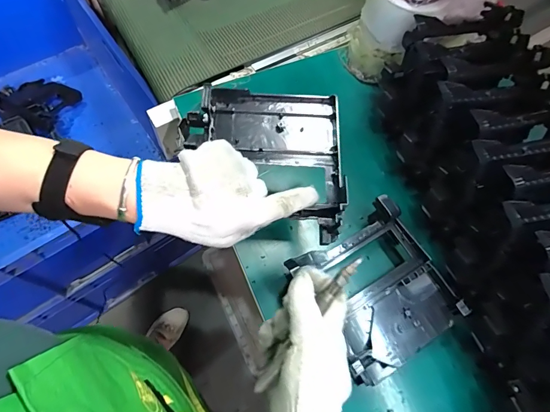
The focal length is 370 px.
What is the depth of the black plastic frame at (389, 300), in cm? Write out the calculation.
Opposite edges: (310, 251), (390, 374)
Physical span ≈ 17.8 cm
Span in the image = √((390 − 310)² + (374 − 251)²) = 147 px
Distance from the camera = focal length × physical span / span in the image = 370 × 17.8 / 147 = 44.8 cm
